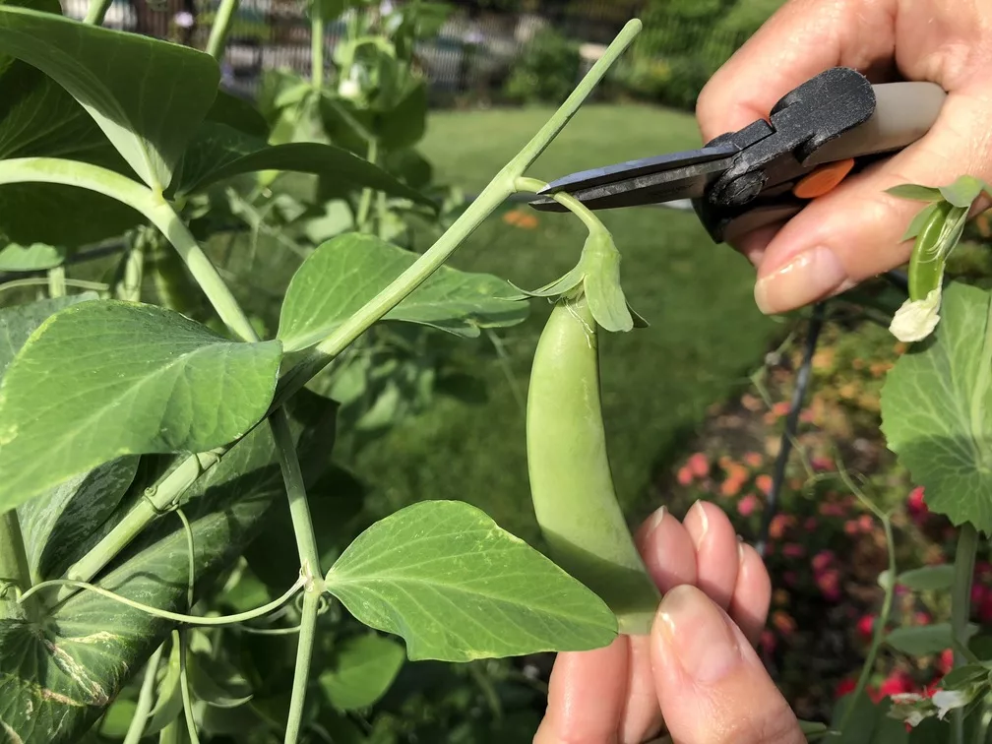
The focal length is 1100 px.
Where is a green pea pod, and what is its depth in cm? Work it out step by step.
Location: (581, 471)
Endpoints: (556, 304), (622, 632)
Apparent size = sqrt((622 - 556)^2 + (632 - 304)^2) = 335 px
Physical size ≈ 6.8 cm
Depth = focal length * physical size / apparent size = 1100 * 6.8 / 335 = 22.3 cm
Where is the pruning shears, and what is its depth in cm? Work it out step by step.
Location: (771, 156)
Endpoints: (535, 208), (944, 100)
Apparent size = sqrt((944 - 535)^2 + (208 - 100)^2) = 423 px
Physical size ≈ 10.2 cm
Depth = focal length * physical size / apparent size = 1100 * 10.2 / 423 = 26.5 cm
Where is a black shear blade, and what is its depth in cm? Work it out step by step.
Location: (641, 180)
Endpoints: (529, 203), (738, 151)
Apparent size = sqrt((738 - 529)^2 + (203 - 151)^2) = 215 px
Physical size ≈ 4.9 cm
Depth = focal length * physical size / apparent size = 1100 * 4.9 / 215 = 25.1 cm
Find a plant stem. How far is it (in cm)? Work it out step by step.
Location: (228, 303)
Endpoints: (59, 596), (640, 26)
Apparent size = sqrt((640 - 59)^2 + (596 - 26)^2) = 814 px
Physical size ≈ 14.7 cm
Depth = focal length * physical size / apparent size = 1100 * 14.7 / 814 = 19.9 cm
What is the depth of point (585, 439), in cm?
22.2
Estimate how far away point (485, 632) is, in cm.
18.0
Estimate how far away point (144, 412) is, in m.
0.168
